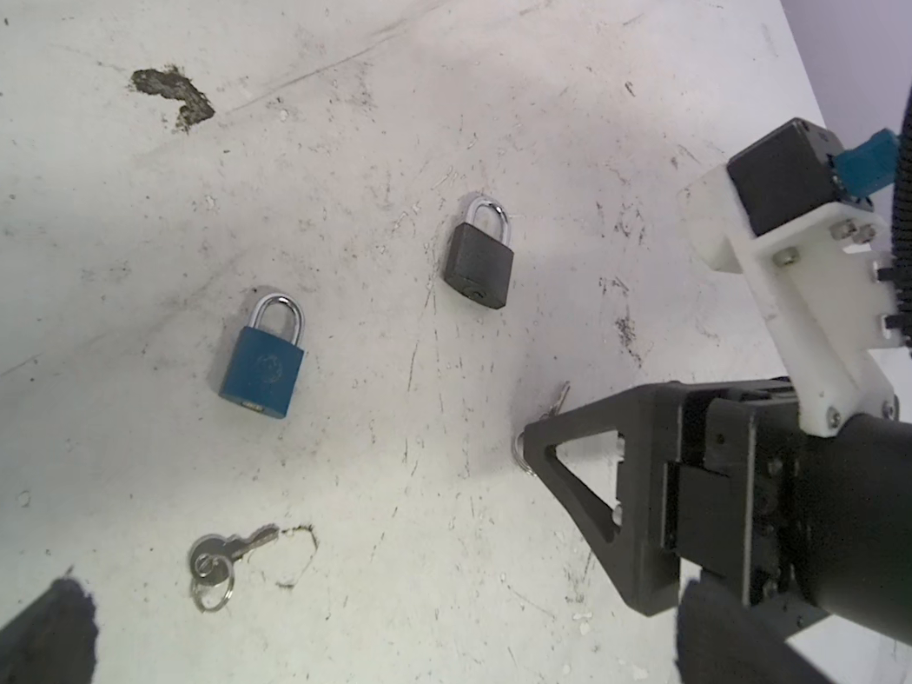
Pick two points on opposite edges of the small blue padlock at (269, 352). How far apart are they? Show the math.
Real size ≈ 2.4 cm
Edges: (237, 341), (300, 364)
Size in pixels = √((300 - 237)² + (364 - 341)²) = 67 px
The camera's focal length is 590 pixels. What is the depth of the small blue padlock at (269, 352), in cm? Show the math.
Distance from the camera = focal length · real size / size in pixels = 590 · 2.4 / 67 = 21.1 cm
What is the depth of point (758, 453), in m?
0.161
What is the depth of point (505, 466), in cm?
26.1
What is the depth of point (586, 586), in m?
0.263
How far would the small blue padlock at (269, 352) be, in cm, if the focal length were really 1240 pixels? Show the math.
Distance from the camera = focal length · real size / size in pixels = 1240 · 2.4 / 67 = 44.4 cm
